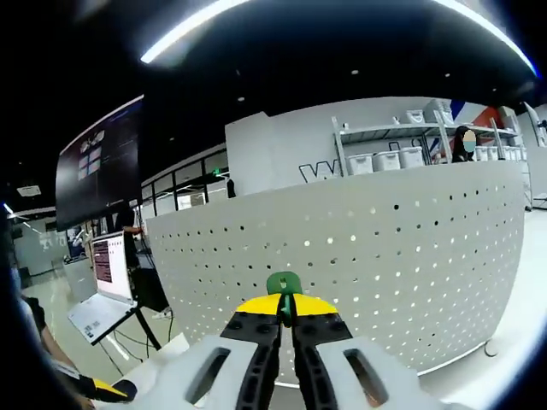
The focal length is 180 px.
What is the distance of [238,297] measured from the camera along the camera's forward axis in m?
0.233

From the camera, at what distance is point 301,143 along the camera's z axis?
264.0 cm

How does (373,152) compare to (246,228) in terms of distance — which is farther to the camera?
(373,152)

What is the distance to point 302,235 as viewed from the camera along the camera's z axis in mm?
197

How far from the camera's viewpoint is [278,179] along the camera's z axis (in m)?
2.733

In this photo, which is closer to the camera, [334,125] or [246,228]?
[246,228]

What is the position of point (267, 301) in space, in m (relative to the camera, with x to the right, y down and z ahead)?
(-0.009, 0.051, 0.091)

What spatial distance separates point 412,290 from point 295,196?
0.610 feet

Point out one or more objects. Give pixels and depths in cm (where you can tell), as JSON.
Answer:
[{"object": "laptop", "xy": [102, 290]}, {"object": "plate", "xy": [385, 256], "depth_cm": 17.2}]

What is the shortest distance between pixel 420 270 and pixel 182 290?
0.375 metres

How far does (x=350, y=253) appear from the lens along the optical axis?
18.3 cm

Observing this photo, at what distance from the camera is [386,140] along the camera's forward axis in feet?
7.369

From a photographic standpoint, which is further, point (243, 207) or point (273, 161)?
point (273, 161)

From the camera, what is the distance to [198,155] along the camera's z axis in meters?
3.752

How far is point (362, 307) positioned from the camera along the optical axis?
7.20 inches

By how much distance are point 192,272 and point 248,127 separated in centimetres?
288.2

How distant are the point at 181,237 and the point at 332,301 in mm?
241

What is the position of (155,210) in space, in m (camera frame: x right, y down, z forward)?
(-3.680, 0.023, 4.200)
